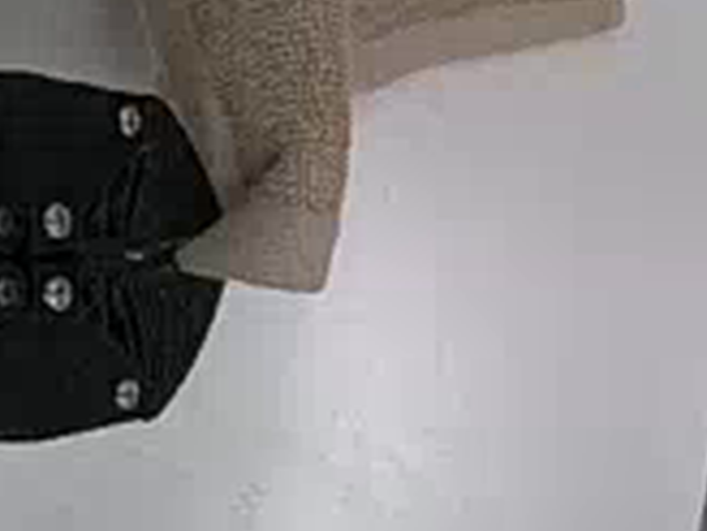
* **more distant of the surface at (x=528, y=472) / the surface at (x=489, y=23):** the surface at (x=528, y=472)
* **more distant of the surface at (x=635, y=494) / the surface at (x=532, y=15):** the surface at (x=635, y=494)
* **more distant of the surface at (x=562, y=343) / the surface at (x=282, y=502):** the surface at (x=562, y=343)
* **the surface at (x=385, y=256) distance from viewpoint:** 0.324 m
